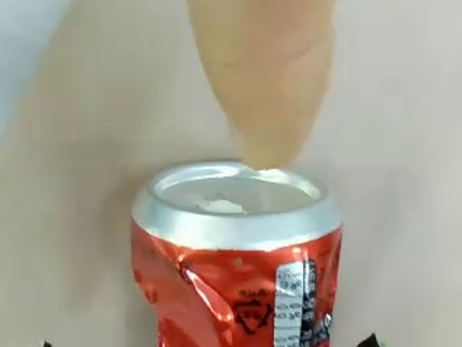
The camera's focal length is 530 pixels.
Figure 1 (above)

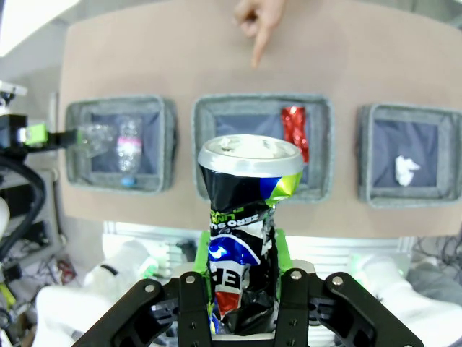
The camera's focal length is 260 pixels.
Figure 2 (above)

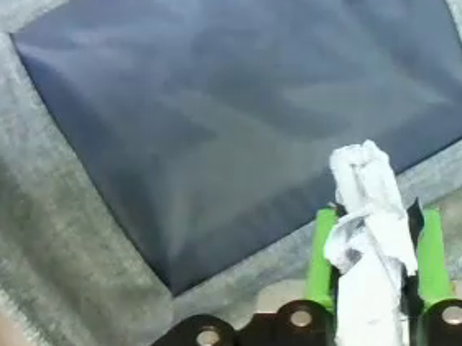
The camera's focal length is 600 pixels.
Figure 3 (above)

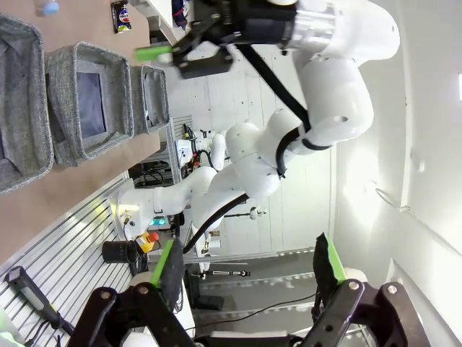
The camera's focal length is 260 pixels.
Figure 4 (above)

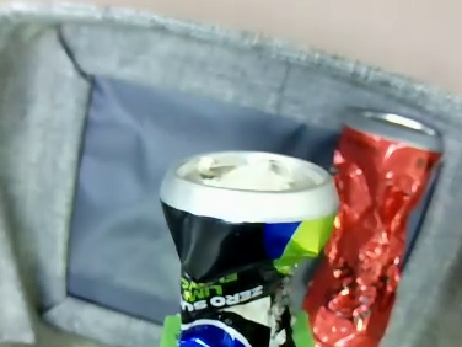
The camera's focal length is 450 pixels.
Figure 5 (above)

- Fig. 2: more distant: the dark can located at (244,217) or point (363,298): the dark can located at (244,217)
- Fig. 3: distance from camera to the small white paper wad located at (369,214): 13.7 cm
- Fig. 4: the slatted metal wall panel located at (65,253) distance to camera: 60.1 cm
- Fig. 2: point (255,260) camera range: 11.6 cm
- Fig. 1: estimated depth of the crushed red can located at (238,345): 11.4 cm
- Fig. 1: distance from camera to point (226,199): 13.1 cm
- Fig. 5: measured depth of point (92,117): 26.6 cm
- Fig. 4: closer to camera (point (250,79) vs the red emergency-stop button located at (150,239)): the red emergency-stop button located at (150,239)
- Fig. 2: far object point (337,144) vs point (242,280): point (337,144)
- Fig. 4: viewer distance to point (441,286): 139.2 cm
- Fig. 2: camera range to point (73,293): 50.5 cm
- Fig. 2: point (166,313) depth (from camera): 9.8 cm
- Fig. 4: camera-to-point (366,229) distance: 272.7 cm
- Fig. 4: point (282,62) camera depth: 338.4 cm
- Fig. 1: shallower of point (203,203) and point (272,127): point (203,203)
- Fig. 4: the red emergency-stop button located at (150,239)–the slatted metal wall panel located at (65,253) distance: 47.5 cm
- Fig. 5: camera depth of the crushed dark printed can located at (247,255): 11.2 cm
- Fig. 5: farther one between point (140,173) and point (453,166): point (140,173)
